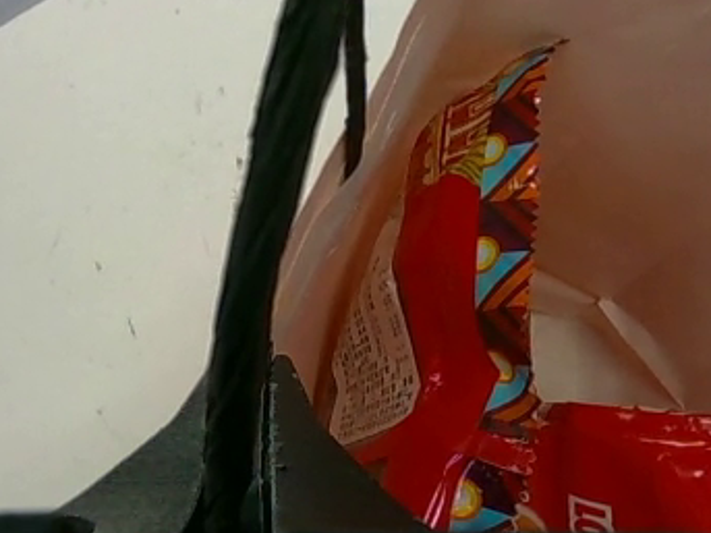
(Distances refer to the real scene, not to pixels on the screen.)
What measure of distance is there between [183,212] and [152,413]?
0.12 m

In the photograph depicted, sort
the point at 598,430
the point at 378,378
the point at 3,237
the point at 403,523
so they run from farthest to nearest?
the point at 3,237 > the point at 598,430 > the point at 378,378 > the point at 403,523

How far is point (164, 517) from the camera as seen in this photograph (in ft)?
0.26

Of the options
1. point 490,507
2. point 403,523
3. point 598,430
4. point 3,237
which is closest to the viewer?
point 403,523

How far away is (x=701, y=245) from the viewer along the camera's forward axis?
26.2cm

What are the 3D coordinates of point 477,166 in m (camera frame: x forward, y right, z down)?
(0.199, 0.029, -0.024)

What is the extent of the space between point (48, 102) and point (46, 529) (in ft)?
1.82

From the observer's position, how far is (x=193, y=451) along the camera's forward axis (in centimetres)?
10.1

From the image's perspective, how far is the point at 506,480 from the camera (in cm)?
17.7

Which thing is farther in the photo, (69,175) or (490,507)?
(69,175)

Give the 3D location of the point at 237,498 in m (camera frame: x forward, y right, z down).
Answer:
(0.093, -0.014, 0.027)

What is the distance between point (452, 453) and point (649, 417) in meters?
0.10

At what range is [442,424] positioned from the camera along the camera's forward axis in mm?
185

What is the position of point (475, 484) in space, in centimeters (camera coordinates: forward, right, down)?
(17.8, 2.6, 4.8)

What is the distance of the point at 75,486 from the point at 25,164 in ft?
0.72

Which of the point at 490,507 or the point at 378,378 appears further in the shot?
the point at 378,378

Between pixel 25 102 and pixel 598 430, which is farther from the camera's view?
pixel 25 102

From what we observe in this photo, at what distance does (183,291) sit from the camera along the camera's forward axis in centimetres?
46.6

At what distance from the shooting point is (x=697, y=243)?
26.3cm

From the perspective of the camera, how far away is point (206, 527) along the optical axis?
8.3cm

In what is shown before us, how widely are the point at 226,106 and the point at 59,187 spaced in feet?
0.40

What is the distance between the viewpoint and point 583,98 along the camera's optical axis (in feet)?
0.72

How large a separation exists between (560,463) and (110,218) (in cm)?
33.0
